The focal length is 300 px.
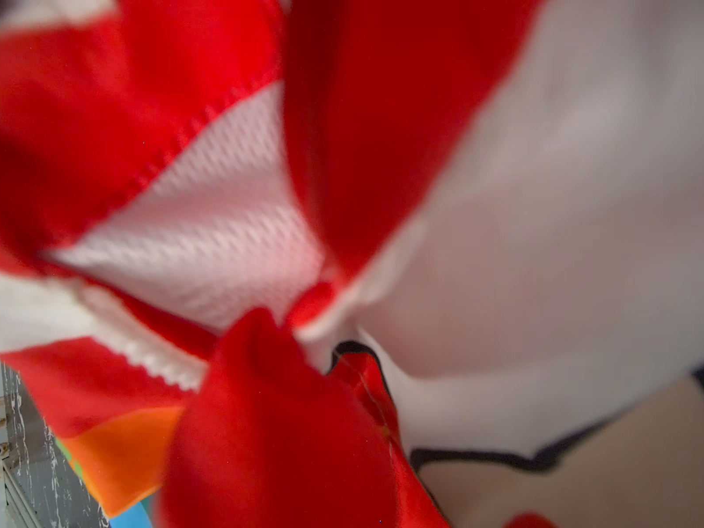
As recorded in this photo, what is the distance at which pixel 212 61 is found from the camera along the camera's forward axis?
0.052 m

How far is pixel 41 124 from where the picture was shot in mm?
49

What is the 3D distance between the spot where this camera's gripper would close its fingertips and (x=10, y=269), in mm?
88

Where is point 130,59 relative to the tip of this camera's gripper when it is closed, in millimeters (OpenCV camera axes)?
(-35, -85, -45)

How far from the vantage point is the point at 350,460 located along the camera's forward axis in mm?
66

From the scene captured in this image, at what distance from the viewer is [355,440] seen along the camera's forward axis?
0.069 meters

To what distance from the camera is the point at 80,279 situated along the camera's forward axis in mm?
53

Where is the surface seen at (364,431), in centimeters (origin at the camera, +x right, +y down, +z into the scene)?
(0.3, 3.8, 7.2)

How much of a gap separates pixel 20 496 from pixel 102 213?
2.259ft

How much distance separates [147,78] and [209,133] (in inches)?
0.51

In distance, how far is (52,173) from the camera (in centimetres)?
5.1

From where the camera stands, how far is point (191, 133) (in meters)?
0.054

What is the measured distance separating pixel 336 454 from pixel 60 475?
44.1cm

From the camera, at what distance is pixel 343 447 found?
0.219 ft

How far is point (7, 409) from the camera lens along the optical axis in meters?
0.434

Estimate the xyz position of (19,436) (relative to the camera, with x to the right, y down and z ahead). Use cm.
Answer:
(-48.4, 23.4, 40.6)

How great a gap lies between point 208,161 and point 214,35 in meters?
0.020

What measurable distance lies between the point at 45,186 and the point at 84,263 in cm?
1.4

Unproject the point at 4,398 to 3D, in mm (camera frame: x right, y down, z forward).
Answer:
(-555, 200, 446)
